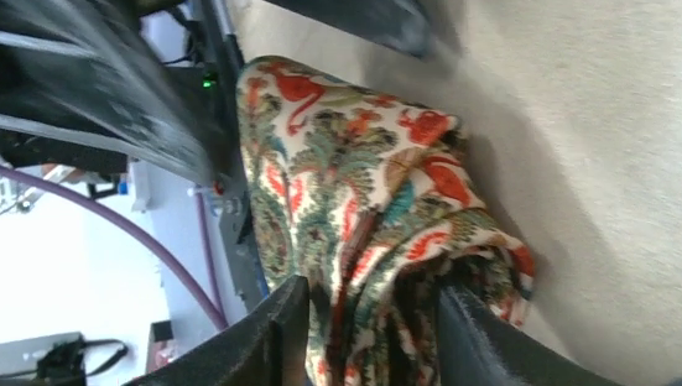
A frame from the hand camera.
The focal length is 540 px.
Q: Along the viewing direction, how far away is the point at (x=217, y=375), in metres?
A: 0.078
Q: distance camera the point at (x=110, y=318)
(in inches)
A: 100.8
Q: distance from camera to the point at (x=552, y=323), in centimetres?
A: 13.9
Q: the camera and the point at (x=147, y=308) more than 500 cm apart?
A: No
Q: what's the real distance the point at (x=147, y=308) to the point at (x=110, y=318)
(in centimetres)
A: 16.7
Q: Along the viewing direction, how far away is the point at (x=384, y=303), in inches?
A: 5.0
